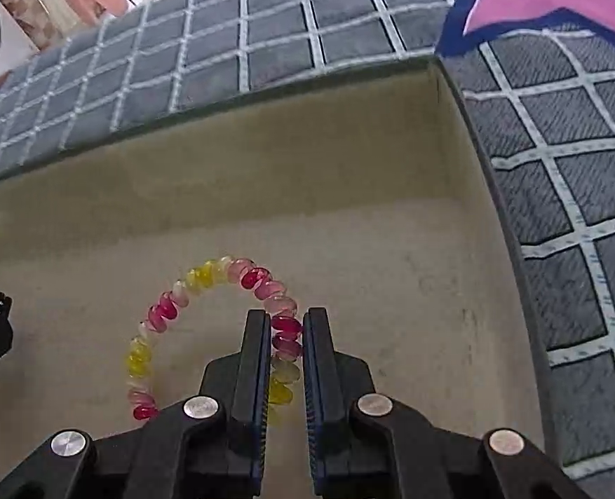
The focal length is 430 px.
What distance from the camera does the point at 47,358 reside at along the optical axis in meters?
0.17

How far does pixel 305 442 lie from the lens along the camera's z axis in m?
0.13

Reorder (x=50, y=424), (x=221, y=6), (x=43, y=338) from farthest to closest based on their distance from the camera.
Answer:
1. (x=221, y=6)
2. (x=43, y=338)
3. (x=50, y=424)

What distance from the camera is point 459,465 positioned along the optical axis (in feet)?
0.22

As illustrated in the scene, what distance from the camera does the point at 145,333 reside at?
143 mm

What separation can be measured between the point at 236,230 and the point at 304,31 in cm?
13.6

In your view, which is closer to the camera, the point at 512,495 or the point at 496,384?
the point at 512,495

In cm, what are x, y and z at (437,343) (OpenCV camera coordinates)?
(4.3, 3.2, 13.7)

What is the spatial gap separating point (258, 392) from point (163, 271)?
104 mm

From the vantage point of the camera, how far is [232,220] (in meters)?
0.18

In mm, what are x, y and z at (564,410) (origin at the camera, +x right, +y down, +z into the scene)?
(84, 53, 115)

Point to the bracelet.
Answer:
[182,298]

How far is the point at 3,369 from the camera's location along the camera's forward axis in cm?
17.3

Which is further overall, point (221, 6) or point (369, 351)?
point (221, 6)

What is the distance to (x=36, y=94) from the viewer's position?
29.5 centimetres

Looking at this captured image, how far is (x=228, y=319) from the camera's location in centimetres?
15.8

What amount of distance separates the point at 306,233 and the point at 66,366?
0.397 ft

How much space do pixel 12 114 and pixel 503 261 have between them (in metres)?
0.38
